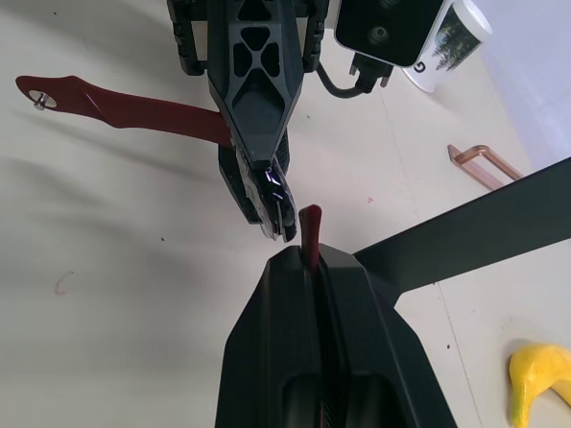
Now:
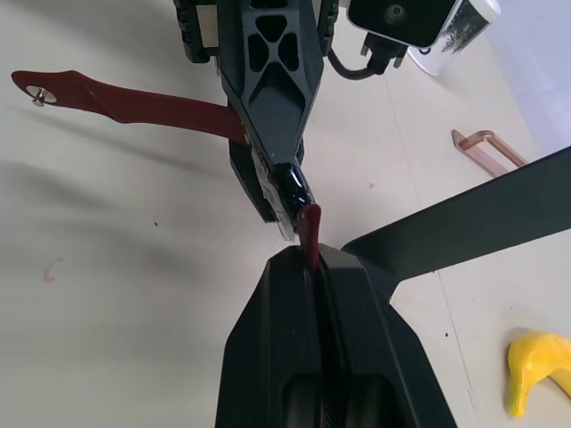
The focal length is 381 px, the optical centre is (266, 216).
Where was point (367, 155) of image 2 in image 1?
[366, 170]
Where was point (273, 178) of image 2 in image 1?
moved
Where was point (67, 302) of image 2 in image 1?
[77, 315]
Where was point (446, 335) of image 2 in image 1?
[448, 347]
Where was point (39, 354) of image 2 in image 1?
[50, 366]
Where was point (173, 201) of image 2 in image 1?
[179, 215]
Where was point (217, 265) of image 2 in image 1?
[222, 278]
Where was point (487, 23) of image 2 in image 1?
[479, 42]
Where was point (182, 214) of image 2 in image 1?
[188, 228]
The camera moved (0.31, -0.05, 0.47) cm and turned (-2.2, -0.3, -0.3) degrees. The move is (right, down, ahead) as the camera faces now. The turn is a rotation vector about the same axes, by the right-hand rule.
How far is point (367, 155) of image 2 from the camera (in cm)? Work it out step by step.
In image 1: (366, 170)
Lens distortion: small
Without the rotation = (366, 170) rotated by (2.2, 0.3, 0.3) degrees = (369, 156)
Disparity in x = 369 - 367 = 2 px, too small to triangulate
Depth: about 31.3 cm
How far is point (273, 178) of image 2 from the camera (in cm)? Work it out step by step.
In image 1: it moved, so can't triangulate
Depth: about 9.8 cm
